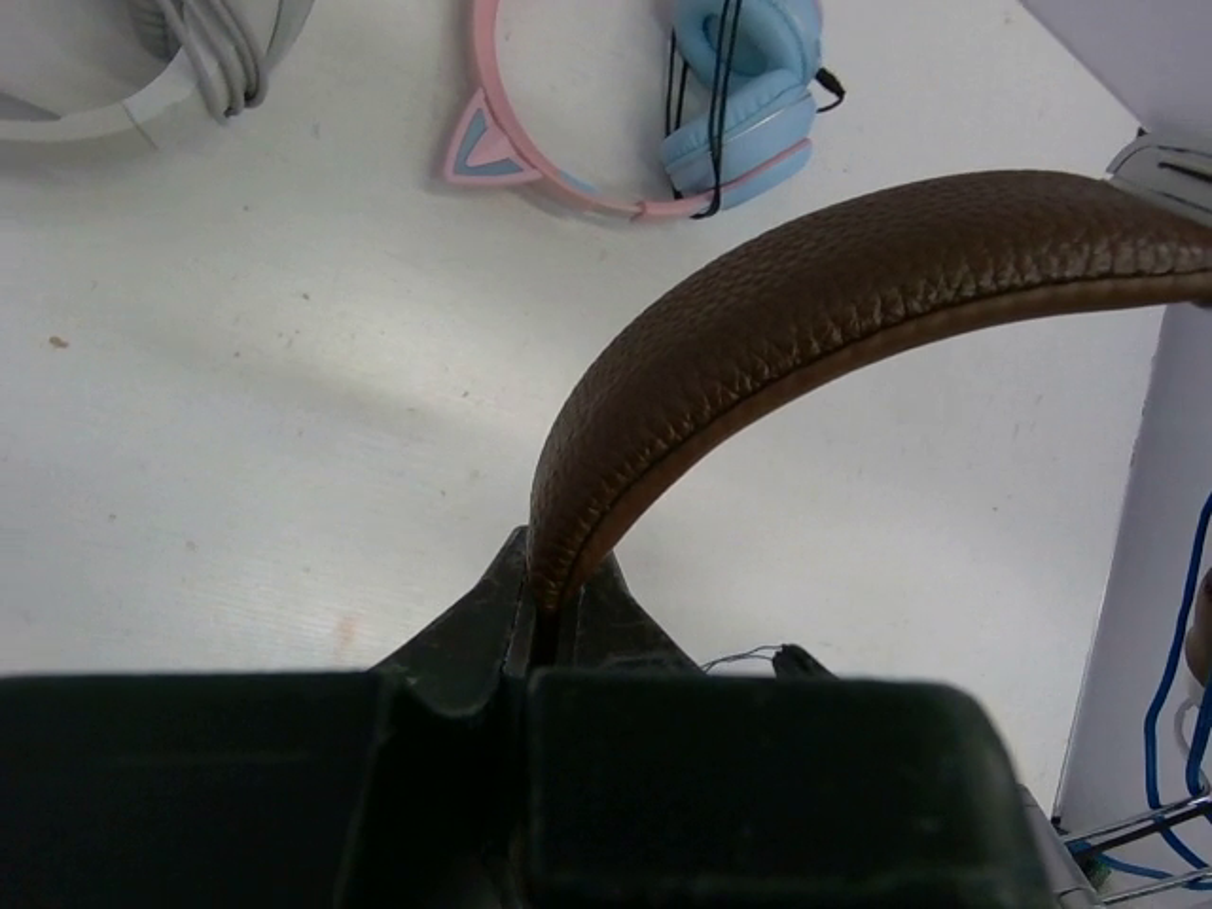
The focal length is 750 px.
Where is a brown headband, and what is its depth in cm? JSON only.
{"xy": [877, 275], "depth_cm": 8.2}
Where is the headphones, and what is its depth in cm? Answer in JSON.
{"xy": [750, 48], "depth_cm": 40.1}
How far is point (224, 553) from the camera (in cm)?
35.9
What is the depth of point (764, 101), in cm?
39.4
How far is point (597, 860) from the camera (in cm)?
3.1
